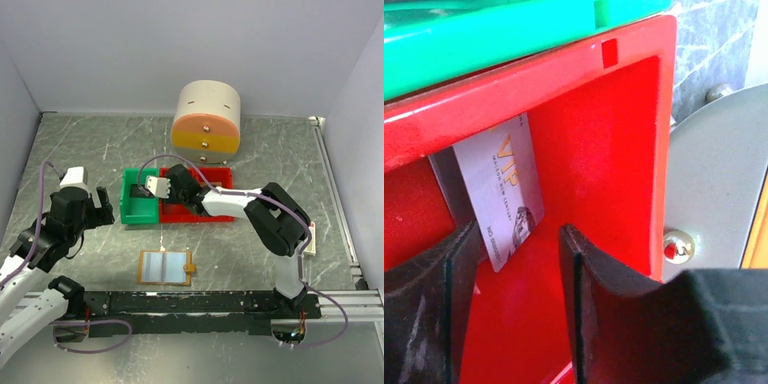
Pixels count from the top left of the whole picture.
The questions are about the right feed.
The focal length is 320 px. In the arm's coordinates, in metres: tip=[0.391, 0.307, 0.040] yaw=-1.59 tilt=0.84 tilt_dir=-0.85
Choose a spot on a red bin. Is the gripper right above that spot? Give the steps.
Red bin: at (613, 160)
Spot straight below the gripper: (499, 211)
Offset right in the picture ≈ 0.023 m
Offset up in the picture ≈ 0.033 m
Picture right, in the arm's axes = (cos(yaw), sin(yaw)) = (cos(-1.59), sin(-1.59)) = (-0.019, -1.000)
Picture up, in the arm's axes = (-sin(yaw), cos(yaw)) = (1.000, -0.019)
Move = offset right * picture right + offset up * picture up = 0.023 * (-0.019, -1.000) + 0.033 * (1.000, -0.019) = (0.033, -0.024) m
Target = tip + move = (0.391, 0.307) + (0.033, -0.024) = (0.424, 0.283) m
Length of the move = sqrt(0.033^2 + (-0.024)^2) = 0.041 m
Lined up (within 0.02 m)? 0.041 >= 0.02, so no
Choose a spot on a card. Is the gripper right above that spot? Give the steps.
Card: at (505, 196)
Spot straight below the gripper: (499, 211)
Offset right in the picture ≈ 0.004 m
Offset up in the picture ≈ 0.007 m
Picture right, in the arm's axes = (cos(yaw), sin(yaw)) = (cos(-1.59), sin(-1.59)) = (-0.019, -1.000)
Picture up, in the arm's axes = (-sin(yaw), cos(yaw)) = (1.000, -0.019)
Move = offset right * picture right + offset up * picture up = 0.004 * (-0.019, -1.000) + 0.007 * (1.000, -0.019) = (0.007, -0.004) m
Target = tip + move = (0.391, 0.307) + (0.007, -0.004) = (0.398, 0.303) m
Length of the move = sqrt(0.007^2 + (-0.004)^2) = 0.008 m
Lined up (within 0.02 m)? 0.008 < 0.02, so yes
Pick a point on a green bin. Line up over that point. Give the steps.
Green bin: at (429, 56)
Spot straight below the gripper: (499, 211)
Offset right in the picture ≈ -0.059 m
Offset up in the picture ≈ 0.070 m
Picture right, in the arm's axes = (cos(yaw), sin(yaw)) = (cos(-1.59), sin(-1.59)) = (-0.019, -1.000)
Picture up, in the arm's axes = (-sin(yaw), cos(yaw)) = (1.000, -0.019)
Move = offset right * picture right + offset up * picture up = -0.059 * (-0.019, -1.000) + 0.070 * (1.000, -0.019) = (0.071, 0.058) m
Target = tip + move = (0.391, 0.307) + (0.071, 0.058) = (0.462, 0.365) m
Length of the move = sqrt(0.071^2 + 0.058^2) = 0.092 m
Lined up already (within 0.02 m)? 0.092 >= 0.02, so no
